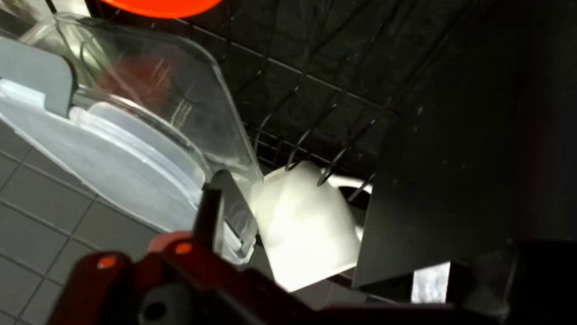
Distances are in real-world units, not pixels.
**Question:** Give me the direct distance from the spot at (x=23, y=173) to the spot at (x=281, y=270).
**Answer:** 329 millimetres

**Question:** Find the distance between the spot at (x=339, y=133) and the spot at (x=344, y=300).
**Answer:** 247 millimetres

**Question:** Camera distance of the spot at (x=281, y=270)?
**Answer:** 357 millimetres

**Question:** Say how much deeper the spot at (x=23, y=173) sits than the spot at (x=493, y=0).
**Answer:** 264 millimetres

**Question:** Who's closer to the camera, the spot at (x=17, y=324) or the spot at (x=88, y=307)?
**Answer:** the spot at (x=88, y=307)

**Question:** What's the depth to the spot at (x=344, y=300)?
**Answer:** 488 millimetres

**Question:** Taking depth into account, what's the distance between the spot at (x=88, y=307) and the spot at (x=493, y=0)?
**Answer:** 209 millimetres

